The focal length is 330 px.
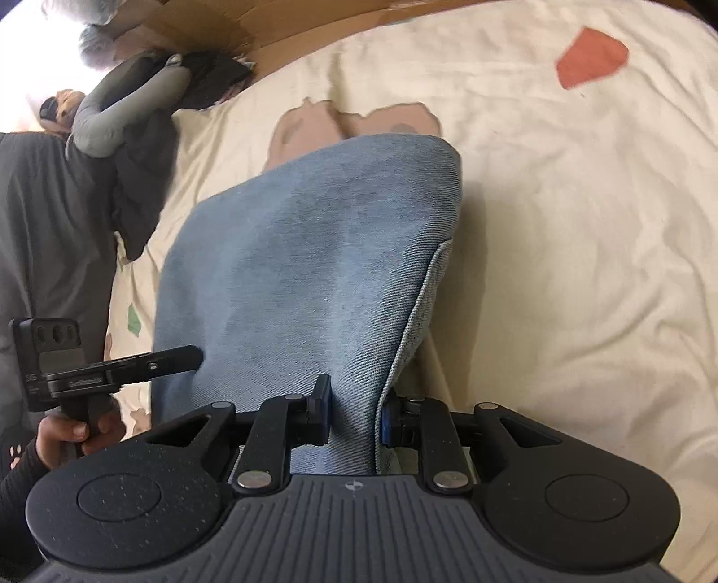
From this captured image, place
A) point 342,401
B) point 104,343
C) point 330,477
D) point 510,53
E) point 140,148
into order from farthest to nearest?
1. point 104,343
2. point 140,148
3. point 510,53
4. point 342,401
5. point 330,477

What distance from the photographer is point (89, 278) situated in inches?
22.61

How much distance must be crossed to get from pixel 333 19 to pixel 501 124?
0.374 meters

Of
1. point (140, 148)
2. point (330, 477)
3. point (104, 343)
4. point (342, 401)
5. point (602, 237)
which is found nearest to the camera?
point (330, 477)

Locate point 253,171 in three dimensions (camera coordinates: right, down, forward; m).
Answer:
(-0.114, -0.150, 0.348)

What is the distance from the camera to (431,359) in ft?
0.613

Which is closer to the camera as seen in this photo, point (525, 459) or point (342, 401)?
point (525, 459)

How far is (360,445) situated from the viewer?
0.106 meters

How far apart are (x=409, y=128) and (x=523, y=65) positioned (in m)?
0.110

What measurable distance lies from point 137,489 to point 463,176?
0.228m

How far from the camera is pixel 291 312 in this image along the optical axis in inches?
6.38

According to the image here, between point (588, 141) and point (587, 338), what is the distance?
0.122 m

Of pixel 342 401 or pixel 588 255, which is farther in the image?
pixel 588 255

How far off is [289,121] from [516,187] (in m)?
0.260

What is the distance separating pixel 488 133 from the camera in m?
0.196

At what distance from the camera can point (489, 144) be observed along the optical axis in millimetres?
194

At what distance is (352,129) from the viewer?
0.865 ft

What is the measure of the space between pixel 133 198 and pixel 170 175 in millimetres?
86

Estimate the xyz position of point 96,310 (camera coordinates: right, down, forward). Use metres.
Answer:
(-0.604, 0.022, 0.604)

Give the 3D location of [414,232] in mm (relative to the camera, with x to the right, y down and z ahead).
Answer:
(24, -26, 124)

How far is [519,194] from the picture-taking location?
17.7 centimetres

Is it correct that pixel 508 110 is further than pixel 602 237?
Yes

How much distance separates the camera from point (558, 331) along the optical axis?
15.4cm
